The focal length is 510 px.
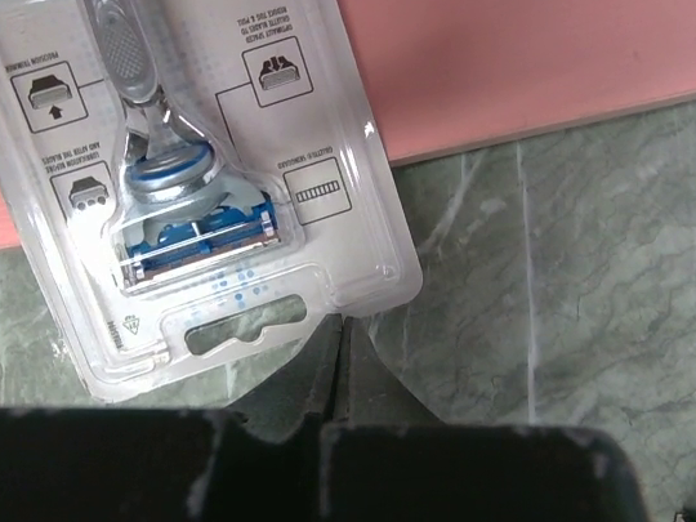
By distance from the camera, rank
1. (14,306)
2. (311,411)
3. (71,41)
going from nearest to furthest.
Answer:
(311,411) → (71,41) → (14,306)

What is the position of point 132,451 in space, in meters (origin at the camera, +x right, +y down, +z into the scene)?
(-0.014, 0.012, 0.032)

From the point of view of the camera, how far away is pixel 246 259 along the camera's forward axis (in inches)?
5.90

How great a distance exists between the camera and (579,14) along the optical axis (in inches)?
5.86

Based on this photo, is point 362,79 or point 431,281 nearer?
point 362,79

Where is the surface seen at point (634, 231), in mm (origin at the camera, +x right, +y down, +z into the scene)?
(104, -11, 178)

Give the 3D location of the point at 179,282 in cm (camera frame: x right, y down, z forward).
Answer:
(-5.0, 0.7, 15.3)

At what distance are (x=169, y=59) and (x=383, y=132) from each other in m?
0.06

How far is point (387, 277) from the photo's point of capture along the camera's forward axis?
15.4 centimetres

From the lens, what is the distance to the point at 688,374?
0.18m

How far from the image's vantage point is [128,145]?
13.4 centimetres

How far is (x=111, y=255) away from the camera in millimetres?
148

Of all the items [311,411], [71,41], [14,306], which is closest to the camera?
[311,411]

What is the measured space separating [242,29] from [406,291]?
0.294ft

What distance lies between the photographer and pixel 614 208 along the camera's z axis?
0.18 metres

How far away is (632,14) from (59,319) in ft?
0.64

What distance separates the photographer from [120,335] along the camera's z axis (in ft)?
0.51

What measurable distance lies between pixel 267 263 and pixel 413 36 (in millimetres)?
79

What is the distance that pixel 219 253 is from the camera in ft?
0.47

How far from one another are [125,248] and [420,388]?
10.6 cm

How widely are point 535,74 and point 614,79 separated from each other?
2.5cm

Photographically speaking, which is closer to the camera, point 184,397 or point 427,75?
point 427,75
